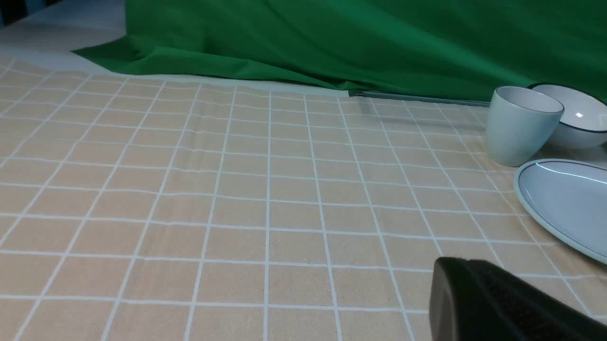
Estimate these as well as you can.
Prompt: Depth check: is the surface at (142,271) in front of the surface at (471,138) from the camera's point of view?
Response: Yes.

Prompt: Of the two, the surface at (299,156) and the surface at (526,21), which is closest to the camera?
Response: It looks like the surface at (299,156) is nearer.

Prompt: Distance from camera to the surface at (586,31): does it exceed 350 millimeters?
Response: Yes.

